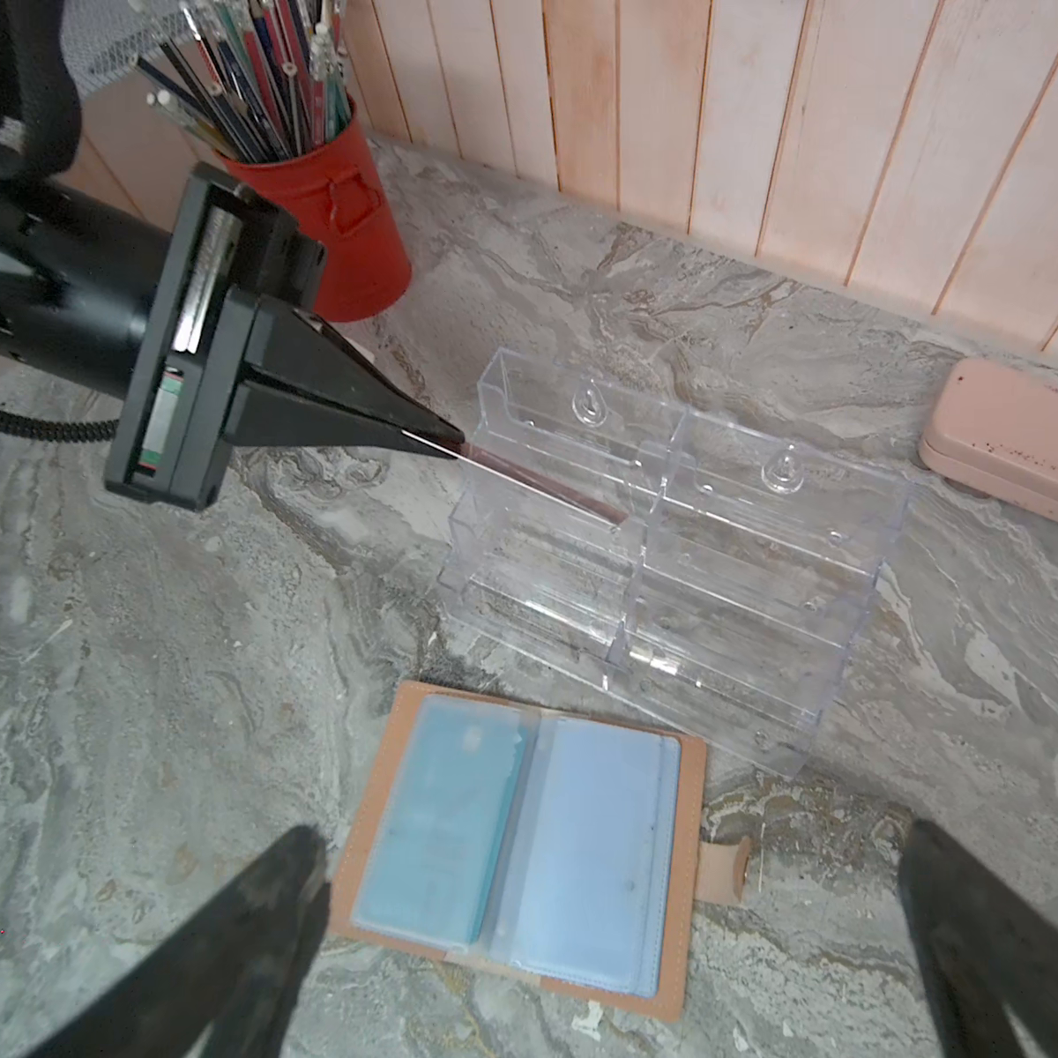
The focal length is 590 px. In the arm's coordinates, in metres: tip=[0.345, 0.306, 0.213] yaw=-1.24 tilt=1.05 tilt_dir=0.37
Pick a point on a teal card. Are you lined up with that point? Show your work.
Teal card: at (435, 815)
Going straight down, the gripper lands at: (647, 913)
Gap right in the picture ≈ -0.099 m
Gap up in the picture ≈ 0.035 m
Picture right, in the arm's axes = (cos(yaw), sin(yaw)) = (cos(-1.24), sin(-1.24)) = (0.325, -0.946)
Picture up, in the arm's axes = (-sin(yaw), cos(yaw)) = (0.946, 0.325)
Move = gap right × picture right + gap up × picture up = -0.099 × (0.325, -0.946) + 0.035 × (0.946, 0.325) = (0.001, 0.105) m
New position = tip + move = (0.345, 0.306) + (0.001, 0.105) = (0.346, 0.411) m
Distance to move = √(0.001² + 0.105²) = 0.105 m
Lined up (within 0.02 m)? 0.105 ≥ 0.02, so no
